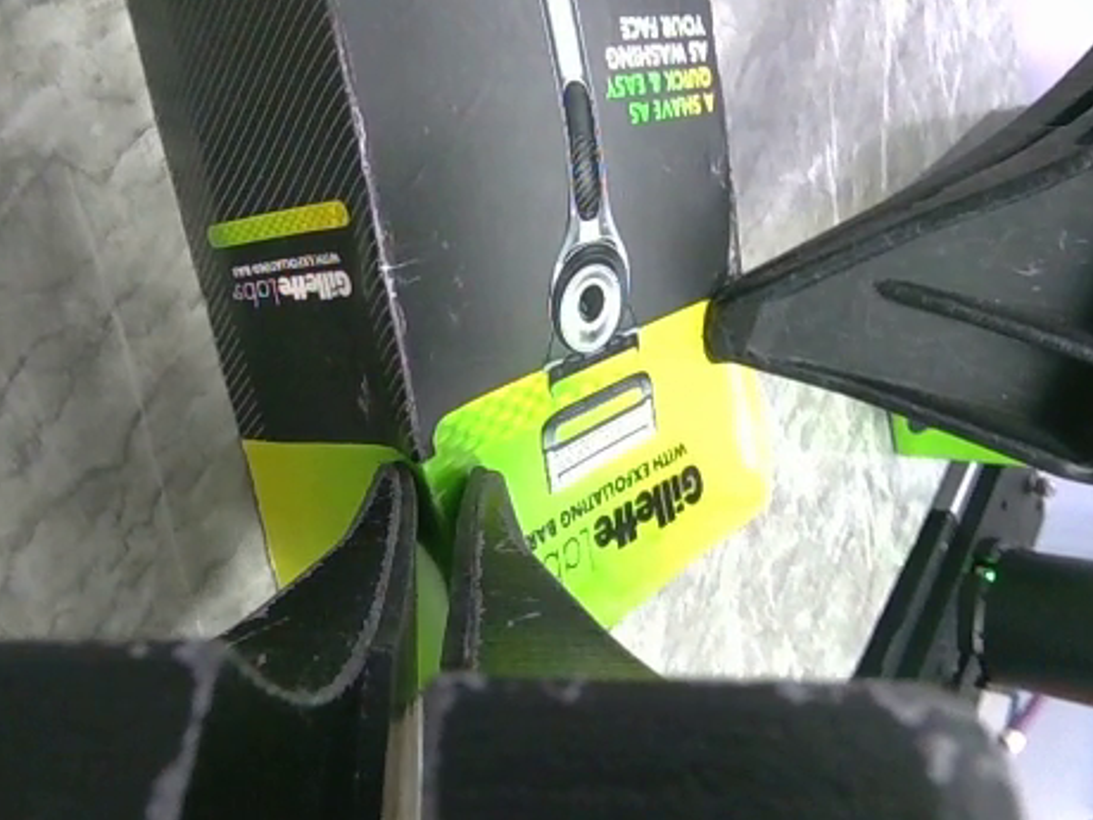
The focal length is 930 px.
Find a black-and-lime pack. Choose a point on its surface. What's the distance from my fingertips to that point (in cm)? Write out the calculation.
Where the fingertips would meet: at (454, 490), depth ≈ 14.9 cm
Black-and-lime pack: at (424, 17), depth ≈ 13.5 cm
Ahead = object depth - fingertip depth = 13.5 - 14.9 = -1.4 cm
Right of the fingertips ≈ -0.4 cm
Down from the fingertips ≈ -7.0 cm
Straight-line distance = √(ahead² + right² + down²) = √((-1.4)² + (-0.4)² + (-7.0)²) = 7.1 cm
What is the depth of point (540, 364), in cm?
15.8
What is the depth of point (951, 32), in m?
0.42
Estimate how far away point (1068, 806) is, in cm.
58.0
